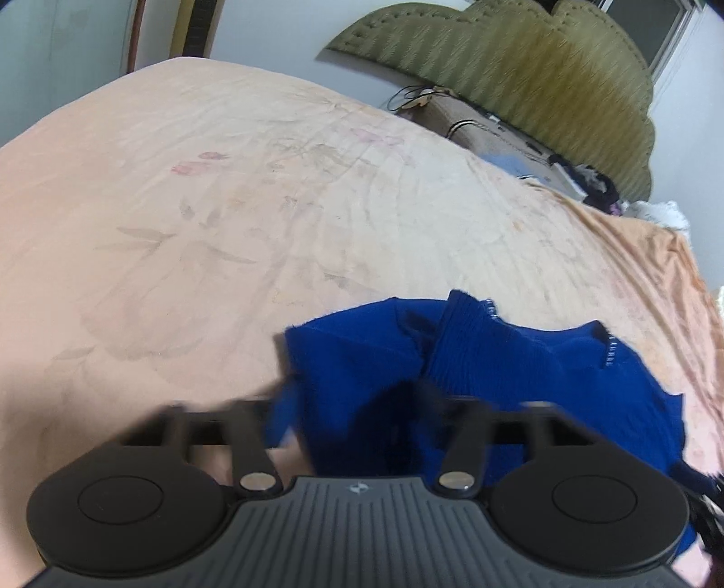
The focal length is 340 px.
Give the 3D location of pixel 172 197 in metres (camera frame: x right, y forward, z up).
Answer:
(-0.129, 0.201, 0.071)

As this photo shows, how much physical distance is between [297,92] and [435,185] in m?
0.246

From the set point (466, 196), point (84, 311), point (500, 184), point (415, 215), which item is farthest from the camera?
point (500, 184)

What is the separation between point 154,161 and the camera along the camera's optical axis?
0.217 metres

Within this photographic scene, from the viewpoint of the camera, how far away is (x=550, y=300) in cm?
31.9

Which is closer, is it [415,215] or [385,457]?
[385,457]

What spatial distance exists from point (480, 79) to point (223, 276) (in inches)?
53.54

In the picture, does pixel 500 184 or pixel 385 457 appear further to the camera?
pixel 500 184

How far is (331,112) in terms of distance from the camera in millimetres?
406

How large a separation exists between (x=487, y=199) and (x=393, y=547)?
0.439 metres

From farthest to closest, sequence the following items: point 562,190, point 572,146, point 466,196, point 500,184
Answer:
point 572,146, point 562,190, point 500,184, point 466,196

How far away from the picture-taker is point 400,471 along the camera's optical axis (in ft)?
0.447

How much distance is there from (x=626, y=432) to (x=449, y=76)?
4.276 feet

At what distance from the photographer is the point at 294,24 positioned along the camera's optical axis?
875mm

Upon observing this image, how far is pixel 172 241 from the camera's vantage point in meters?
0.180

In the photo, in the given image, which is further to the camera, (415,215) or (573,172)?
(573,172)

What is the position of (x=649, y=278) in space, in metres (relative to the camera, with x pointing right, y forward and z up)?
(0.615, 0.516, 0.048)

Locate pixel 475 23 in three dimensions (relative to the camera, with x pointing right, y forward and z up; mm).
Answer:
(433, 879, 1027)

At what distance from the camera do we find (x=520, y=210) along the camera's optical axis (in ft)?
1.464

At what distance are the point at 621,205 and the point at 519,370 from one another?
3.989 ft

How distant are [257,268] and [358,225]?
0.098m

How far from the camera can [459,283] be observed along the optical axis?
268 millimetres

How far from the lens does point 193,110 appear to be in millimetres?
286
